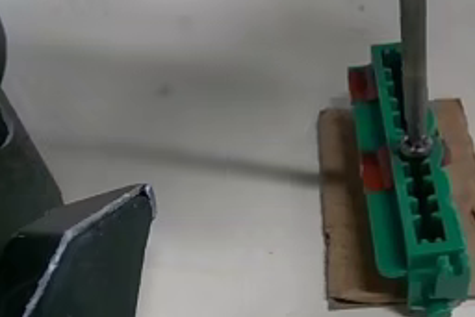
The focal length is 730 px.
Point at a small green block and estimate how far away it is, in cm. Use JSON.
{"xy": [416, 234], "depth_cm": 10.1}
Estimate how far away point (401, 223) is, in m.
0.103
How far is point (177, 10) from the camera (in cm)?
14.5
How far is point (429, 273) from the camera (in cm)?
10.0
